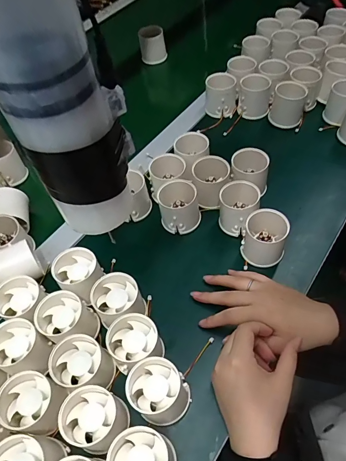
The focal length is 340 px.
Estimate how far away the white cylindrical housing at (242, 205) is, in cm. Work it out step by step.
Edges: (238, 180), (238, 237)
Real size ≈ 7.7 cm
Size in the image = 237 - 180 = 57 px
Depth = focal length * real size / size in the image = 340 * 7.7 / 57 = 45.9 cm
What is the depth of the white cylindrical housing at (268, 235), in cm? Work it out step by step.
Edges: (265, 208), (265, 268)
Real size ≈ 7.6 cm
Size in the image = 268 - 208 = 60 px
Depth = focal length * real size / size in the image = 340 * 7.6 / 60 = 43.1 cm
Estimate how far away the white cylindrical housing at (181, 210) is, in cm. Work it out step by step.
Edges: (178, 179), (178, 234)
Real size ≈ 7.7 cm
Size in the image = 234 - 179 = 55 px
Depth = focal length * real size / size in the image = 340 * 7.7 / 55 = 47.6 cm
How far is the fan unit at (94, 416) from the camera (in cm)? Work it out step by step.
Edges: (66, 398), (115, 437)
Real size ≈ 6.0 cm
Size in the image = sqrt((115 - 66)^2 + (437 - 398)^2) = 63 px
Depth = focal length * real size / size in the image = 340 * 6.0 / 63 = 32.4 cm
